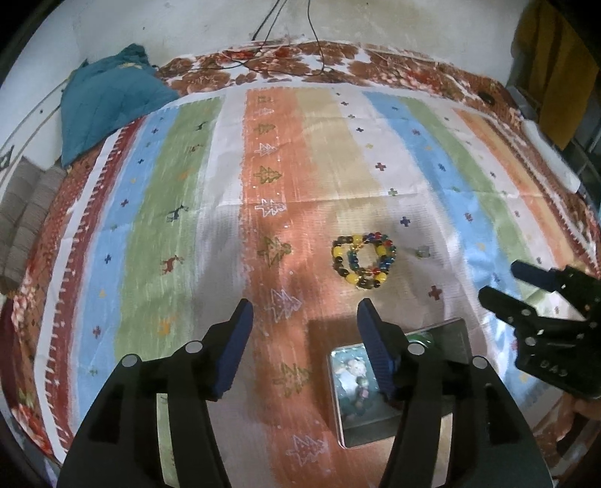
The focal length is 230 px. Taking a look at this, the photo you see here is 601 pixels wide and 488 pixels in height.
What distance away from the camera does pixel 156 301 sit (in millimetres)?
237

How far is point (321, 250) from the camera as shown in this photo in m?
0.284

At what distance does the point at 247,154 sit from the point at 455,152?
45.1cm

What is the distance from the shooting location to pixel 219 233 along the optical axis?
0.940ft

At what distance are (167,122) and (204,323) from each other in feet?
1.628

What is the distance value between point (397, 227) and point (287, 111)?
0.342m

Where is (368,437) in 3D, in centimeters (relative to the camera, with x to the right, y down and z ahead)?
(5.2, 15.4, 13.4)

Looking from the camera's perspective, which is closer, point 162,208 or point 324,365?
point 324,365

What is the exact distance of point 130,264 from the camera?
259 mm

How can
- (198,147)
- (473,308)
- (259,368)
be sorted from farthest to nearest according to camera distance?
(198,147) > (473,308) > (259,368)

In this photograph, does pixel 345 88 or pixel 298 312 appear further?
pixel 345 88

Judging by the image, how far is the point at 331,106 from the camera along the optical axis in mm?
461

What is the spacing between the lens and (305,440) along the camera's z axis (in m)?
0.172

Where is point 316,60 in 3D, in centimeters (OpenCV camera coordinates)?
(4.1, -63.9, 59.4)

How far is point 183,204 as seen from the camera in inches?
12.21

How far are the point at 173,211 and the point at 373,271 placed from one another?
0.295 metres

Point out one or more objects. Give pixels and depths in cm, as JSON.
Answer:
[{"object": "striped cloth", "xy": [188, 225], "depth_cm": 29.2}, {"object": "floral bedspread", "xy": [376, 63], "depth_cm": 61.0}]

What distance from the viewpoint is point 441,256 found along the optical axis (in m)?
0.285
